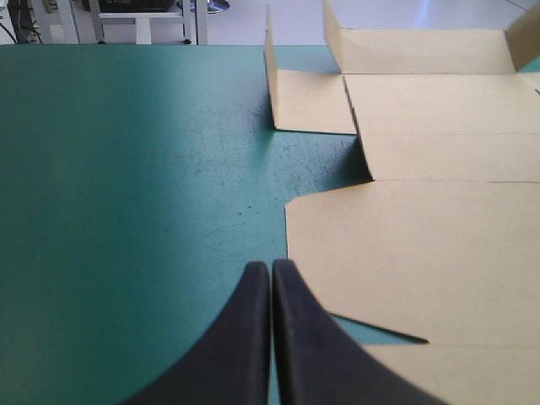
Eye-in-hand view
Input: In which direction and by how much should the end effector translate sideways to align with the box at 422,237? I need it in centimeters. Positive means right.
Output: 14.5
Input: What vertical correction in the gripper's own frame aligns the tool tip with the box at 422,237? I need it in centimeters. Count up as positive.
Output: -11.5
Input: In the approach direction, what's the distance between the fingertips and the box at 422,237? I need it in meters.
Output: 0.244
